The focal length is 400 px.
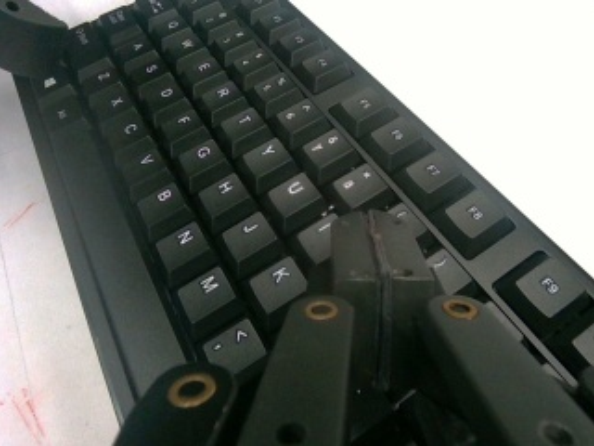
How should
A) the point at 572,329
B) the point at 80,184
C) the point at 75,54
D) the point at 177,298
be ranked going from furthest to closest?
the point at 75,54
the point at 80,184
the point at 177,298
the point at 572,329

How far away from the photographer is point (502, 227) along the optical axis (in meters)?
0.114

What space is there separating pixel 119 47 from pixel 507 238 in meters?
0.179

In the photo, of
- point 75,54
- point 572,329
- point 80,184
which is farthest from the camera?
point 75,54

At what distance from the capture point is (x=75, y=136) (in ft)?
0.533

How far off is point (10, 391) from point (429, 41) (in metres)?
0.216

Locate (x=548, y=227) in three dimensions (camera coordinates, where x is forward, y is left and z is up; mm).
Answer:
(135, -89, -2)

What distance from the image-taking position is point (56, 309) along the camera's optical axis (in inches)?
5.74

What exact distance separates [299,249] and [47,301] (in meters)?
0.094

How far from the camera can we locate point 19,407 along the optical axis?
13.0 cm

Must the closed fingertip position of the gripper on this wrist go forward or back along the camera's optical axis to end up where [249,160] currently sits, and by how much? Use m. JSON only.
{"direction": "forward", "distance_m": 0.029}

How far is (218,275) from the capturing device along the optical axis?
0.121m

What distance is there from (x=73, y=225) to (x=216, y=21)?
0.108 meters

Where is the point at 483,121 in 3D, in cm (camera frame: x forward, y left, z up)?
(16.2, -7.8, 4.2)

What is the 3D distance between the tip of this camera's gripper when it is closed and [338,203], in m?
0.021

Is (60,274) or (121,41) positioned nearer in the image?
(60,274)

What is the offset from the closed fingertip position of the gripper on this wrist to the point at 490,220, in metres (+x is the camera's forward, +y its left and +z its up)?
(0.003, -0.039, 0.007)

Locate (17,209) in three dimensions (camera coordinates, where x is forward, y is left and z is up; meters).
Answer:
(0.172, 0.112, 0.006)

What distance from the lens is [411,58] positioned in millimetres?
186

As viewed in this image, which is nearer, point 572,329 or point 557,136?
point 572,329

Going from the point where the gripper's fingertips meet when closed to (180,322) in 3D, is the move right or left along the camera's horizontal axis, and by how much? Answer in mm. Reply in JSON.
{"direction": "left", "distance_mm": 51}

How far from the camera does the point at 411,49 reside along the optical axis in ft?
0.621

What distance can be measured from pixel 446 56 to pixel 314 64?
70mm

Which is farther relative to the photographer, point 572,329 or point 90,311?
point 90,311

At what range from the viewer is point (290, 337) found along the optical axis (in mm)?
63

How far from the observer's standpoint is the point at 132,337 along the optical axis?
0.117 metres

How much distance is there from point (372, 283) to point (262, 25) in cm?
14.6
